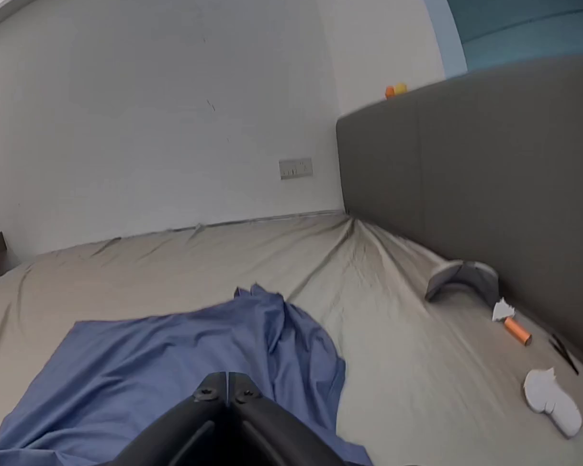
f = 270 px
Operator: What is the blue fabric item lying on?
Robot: a beige sheet
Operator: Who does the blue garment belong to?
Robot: The photo can't show who owns it.
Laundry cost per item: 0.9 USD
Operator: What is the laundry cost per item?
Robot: 0.9 USD
Operator: Work out how far the spot at <331, 172> is from the camera's viewpoint. Use mm. Just the number.
Robot: 1496
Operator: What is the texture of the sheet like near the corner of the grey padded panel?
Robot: creased, with folds
Operator: Tell me how far into the scene the shirt near <166, 370> sits, measured from the camera. Use mm. Just the number.
Robot: 370
